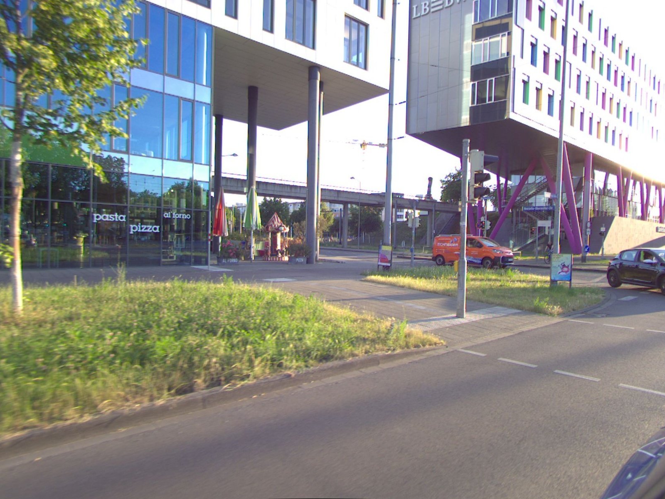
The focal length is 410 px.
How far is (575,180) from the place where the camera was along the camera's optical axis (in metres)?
55.6

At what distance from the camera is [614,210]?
60626 millimetres

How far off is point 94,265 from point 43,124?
11414mm

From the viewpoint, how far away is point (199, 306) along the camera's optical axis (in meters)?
6.24

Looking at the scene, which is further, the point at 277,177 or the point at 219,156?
the point at 277,177

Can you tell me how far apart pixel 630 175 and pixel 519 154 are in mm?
19580

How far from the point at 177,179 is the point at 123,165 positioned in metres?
2.39

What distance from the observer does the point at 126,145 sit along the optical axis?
16374 millimetres

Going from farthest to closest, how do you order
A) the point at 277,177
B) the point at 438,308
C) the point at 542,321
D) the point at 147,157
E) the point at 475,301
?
1. the point at 277,177
2. the point at 147,157
3. the point at 475,301
4. the point at 438,308
5. the point at 542,321

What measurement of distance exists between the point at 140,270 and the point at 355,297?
362 inches

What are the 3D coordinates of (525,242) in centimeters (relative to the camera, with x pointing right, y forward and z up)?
(2591, 5634, 91)

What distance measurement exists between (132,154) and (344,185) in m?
38.0

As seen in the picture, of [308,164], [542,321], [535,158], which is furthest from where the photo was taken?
[535,158]

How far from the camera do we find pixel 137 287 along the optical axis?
9.55 metres

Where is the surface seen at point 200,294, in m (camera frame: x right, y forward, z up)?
(-2.66, 8.23, -0.88)

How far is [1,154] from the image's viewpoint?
45.4 feet

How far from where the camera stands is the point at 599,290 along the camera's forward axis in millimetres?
13326

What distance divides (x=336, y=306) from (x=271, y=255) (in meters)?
18.2

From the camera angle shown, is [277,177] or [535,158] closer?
[277,177]

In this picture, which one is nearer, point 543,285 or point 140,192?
point 543,285

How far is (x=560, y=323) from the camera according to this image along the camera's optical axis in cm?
815

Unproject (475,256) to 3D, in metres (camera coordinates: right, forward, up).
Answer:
(8.45, 24.71, -0.41)

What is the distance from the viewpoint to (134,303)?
287 inches
